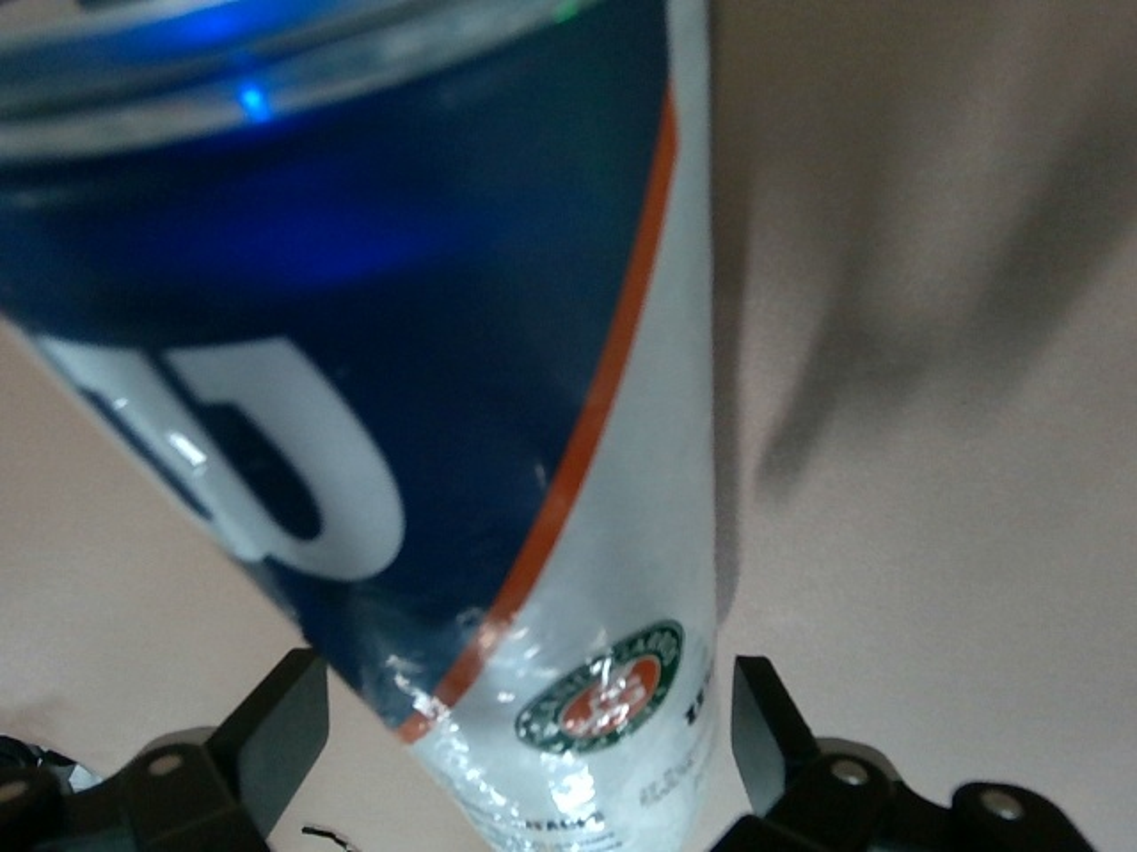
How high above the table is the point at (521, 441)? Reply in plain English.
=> Its height is 49 millimeters.
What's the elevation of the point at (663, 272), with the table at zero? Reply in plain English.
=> Its height is 22 millimeters.
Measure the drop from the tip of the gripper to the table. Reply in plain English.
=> I'd estimate 40 millimeters.
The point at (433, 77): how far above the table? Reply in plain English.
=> It's 32 millimeters up.
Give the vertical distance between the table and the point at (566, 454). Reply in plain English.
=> It's 47 millimeters up.
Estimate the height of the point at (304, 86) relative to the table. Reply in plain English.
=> Its height is 36 millimeters.
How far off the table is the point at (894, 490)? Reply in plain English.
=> Its height is 0 millimeters.
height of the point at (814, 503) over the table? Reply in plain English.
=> It's 0 millimeters up.
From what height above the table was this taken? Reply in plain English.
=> It's 106 millimeters up.
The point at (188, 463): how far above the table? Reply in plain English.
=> It's 58 millimeters up.
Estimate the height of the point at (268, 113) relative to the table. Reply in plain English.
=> Its height is 39 millimeters.
